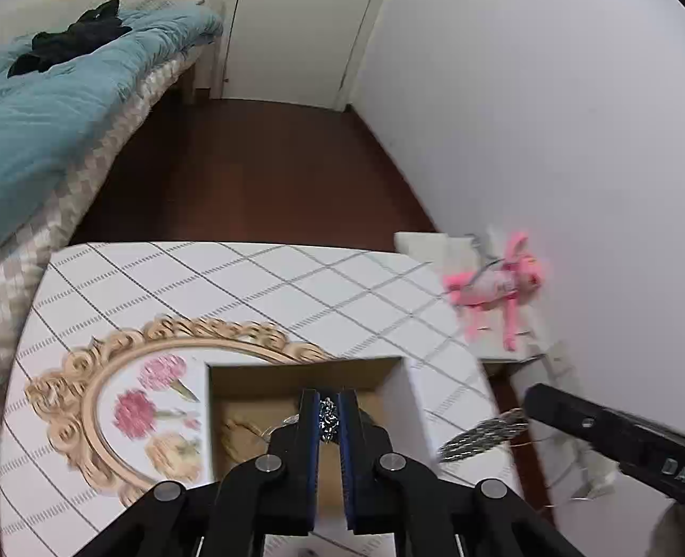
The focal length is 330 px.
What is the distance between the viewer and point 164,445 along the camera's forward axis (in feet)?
0.754

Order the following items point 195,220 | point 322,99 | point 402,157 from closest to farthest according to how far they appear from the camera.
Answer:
point 195,220 < point 402,157 < point 322,99

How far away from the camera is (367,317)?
0.395 meters

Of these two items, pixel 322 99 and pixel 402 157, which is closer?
pixel 402 157

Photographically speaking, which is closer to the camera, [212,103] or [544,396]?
[544,396]

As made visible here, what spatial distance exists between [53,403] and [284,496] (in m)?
0.308

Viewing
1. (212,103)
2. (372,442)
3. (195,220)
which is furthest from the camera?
(212,103)

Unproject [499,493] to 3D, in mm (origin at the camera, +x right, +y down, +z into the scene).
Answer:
(39, 50, 60)

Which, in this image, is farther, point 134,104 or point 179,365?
point 134,104

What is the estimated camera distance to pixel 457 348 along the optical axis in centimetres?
40.5

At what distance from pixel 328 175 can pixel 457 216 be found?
2.071 ft

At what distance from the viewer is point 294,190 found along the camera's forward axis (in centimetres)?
132.0

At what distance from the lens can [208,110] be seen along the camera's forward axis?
5.524 ft

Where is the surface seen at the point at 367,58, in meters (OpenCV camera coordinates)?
(0.182, -1.461, 1.811)

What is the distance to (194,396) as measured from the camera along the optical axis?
270mm

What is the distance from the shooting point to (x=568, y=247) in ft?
2.318

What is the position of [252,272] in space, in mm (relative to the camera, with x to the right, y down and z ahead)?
(-109, -8, 389)

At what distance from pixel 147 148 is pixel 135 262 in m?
1.291

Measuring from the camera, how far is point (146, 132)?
136.8 centimetres

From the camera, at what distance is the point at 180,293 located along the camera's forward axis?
0.339m

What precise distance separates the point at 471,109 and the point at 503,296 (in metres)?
0.701

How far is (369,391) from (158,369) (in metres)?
0.216

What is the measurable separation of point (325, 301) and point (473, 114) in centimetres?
102.2
